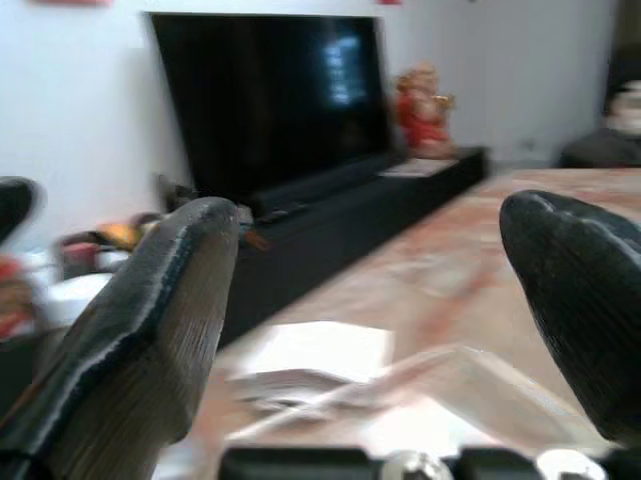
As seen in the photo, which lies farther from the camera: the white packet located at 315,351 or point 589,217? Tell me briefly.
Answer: Farther: the white packet located at 315,351
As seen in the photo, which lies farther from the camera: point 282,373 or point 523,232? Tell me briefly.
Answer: Farther: point 282,373
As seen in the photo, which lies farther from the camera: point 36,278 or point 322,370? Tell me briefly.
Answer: Farther: point 36,278
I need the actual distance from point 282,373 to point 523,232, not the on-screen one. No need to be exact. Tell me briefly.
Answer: Estimated: 9 in.
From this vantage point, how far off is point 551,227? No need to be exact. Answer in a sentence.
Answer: That's 3 in.
